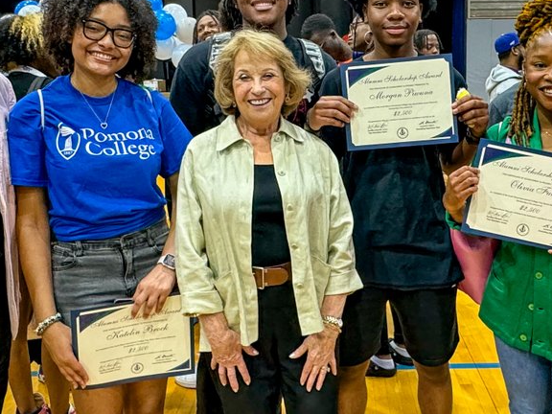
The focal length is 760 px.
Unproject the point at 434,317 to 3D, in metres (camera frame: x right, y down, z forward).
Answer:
(0.49, 0.34, 2.31)

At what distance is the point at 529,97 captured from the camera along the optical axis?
6.75 feet

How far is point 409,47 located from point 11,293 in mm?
1340

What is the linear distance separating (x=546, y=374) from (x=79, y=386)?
4.20 feet

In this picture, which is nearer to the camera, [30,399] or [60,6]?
[60,6]

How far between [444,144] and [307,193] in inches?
21.1

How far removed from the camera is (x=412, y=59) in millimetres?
2144

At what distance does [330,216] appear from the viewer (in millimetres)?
1993

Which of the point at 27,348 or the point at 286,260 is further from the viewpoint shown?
the point at 27,348

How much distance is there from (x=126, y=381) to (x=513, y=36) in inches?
161

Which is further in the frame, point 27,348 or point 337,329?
point 27,348

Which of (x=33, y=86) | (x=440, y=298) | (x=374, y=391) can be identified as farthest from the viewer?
(x=374, y=391)

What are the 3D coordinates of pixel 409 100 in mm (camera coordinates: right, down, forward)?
(372, -293, 2155)

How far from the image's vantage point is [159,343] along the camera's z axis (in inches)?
81.1

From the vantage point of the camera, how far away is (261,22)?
2.45 metres

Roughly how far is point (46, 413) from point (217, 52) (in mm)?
1952

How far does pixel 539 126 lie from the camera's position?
6.64 ft

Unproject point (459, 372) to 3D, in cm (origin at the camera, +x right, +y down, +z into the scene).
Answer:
(100, 90, 403)

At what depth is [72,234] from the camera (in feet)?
6.70

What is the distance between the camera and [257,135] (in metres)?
1.98

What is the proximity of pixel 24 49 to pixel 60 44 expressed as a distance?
116cm

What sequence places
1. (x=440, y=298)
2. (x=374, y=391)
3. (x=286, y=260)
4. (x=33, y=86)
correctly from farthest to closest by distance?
(x=374, y=391) → (x=33, y=86) → (x=440, y=298) → (x=286, y=260)

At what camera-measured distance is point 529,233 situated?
1938 mm
